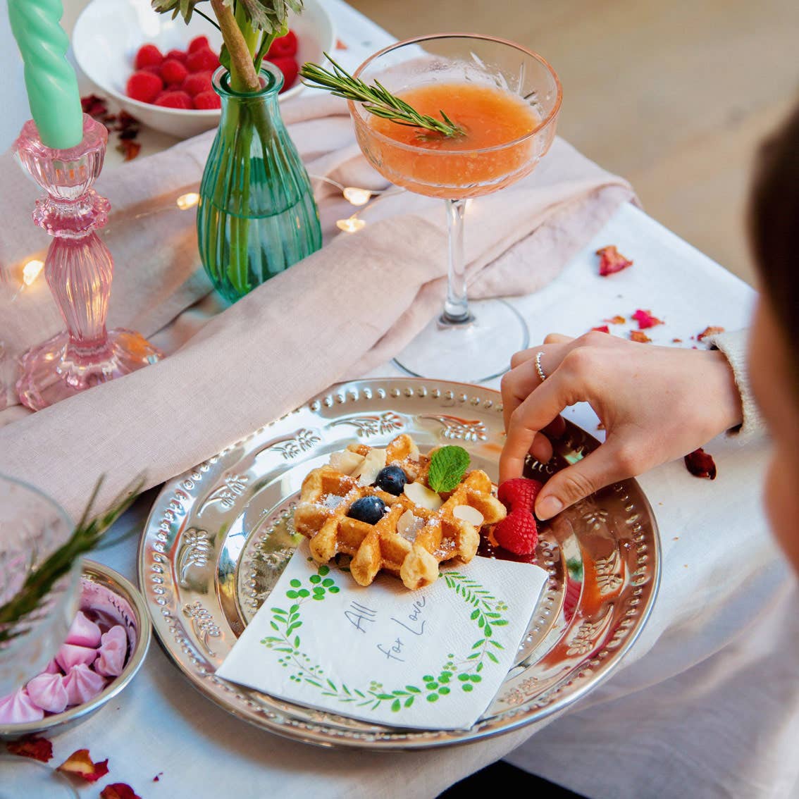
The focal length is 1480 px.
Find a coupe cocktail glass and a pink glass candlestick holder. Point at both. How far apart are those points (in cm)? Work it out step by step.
Coupe cocktail glass: at (462, 170), depth ≈ 71.6 cm
Pink glass candlestick holder: at (75, 275), depth ≈ 71.3 cm
Difference in the image plane ≈ 19.4 cm
Depth difference = 71.6 - 71.3 = 0.3 cm
Distance = √(difference in the image plane² + depth difference²) = √(19.4² + 0.3²) = 19.4 cm
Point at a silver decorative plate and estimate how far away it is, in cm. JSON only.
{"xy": [258, 537], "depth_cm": 67.9}
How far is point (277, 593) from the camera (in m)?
0.64
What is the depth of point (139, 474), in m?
0.69
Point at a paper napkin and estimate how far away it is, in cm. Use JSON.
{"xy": [389, 641], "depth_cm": 62.2}
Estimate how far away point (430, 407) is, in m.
0.74
